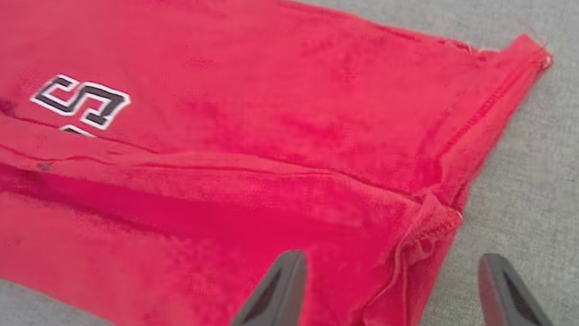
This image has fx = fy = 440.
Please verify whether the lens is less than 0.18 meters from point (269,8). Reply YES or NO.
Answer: NO.
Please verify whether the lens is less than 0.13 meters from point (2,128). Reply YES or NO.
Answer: NO.
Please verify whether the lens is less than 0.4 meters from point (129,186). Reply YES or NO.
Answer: YES.
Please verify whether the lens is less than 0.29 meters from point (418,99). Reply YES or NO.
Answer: YES.
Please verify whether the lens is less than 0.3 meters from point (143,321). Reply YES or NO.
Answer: YES.
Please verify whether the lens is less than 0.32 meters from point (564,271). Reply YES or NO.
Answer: YES.
